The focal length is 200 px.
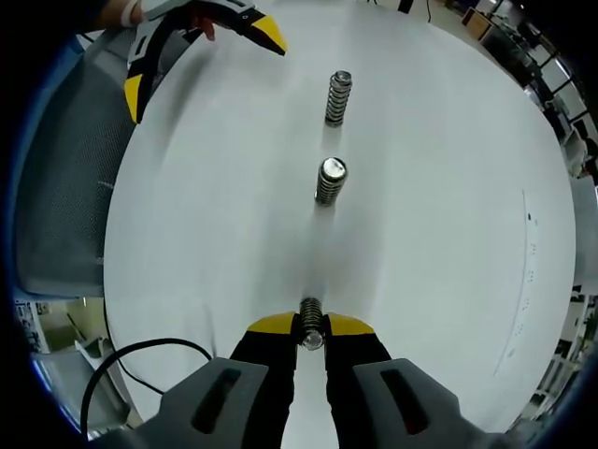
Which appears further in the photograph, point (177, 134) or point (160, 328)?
point (177, 134)

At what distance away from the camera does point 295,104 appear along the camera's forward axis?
162mm

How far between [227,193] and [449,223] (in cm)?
20.0

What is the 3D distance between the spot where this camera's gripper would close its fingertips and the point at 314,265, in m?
0.040

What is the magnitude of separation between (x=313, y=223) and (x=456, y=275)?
0.146 m

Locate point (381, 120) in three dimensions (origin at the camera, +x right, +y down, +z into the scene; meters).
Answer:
(0.071, -0.104, 0.161)

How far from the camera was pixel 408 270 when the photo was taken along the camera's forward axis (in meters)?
0.146

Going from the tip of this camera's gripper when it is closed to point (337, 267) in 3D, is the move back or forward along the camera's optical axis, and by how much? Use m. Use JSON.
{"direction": "forward", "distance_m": 0.021}

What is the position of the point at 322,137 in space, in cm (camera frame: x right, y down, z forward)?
(1.3, -7.9, 15.8)

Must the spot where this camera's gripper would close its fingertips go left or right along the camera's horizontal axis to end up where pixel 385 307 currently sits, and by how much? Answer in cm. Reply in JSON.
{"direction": "right", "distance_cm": 5.9}

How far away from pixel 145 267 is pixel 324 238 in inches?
6.96

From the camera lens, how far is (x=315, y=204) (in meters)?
0.152

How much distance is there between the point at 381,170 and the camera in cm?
15.5

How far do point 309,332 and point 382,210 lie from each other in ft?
0.350

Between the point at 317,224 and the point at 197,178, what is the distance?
0.114 metres

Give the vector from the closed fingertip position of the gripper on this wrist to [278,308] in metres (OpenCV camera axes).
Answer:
(-0.026, 0.000, 0.018)

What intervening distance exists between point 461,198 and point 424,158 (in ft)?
0.184

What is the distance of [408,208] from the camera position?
15.2 cm

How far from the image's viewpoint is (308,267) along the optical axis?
0.147 m

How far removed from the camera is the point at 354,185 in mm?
153

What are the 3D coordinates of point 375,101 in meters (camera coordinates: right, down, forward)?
(0.069, -0.129, 0.163)

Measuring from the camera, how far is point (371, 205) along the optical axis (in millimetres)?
152

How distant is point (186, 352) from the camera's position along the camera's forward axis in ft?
0.448
